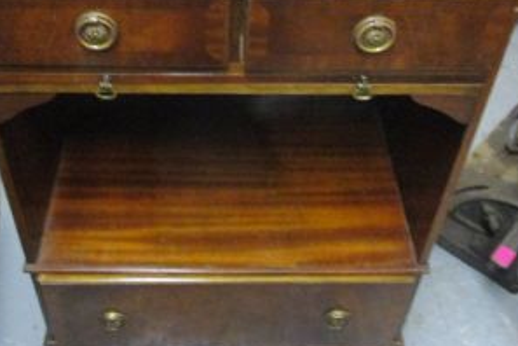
Length of the shelf board @ 227,191 (meters)? Use a full sentence.
Lengthwise, the shelf board @ 227,191 comes in at around 0.52m.

i need the depth for the shelf board @ 227,191
I need it in meters. Use a full sentence.
The estimated depth of the shelf board @ 227,191 from the camera is 1.44m.

How far from the camera would you say the lower long drawer @ 224,317 is (meters)? Use a full sentence.
Seen from the camera, the lower long drawer @ 224,317 lies at a depth of 1.42m.

Find the distance between the dark wooden furniture @ 231,67 and the camera. I need it in meters. Use a full sentence.
The depth of the dark wooden furniture @ 231,67 is 1.13m.

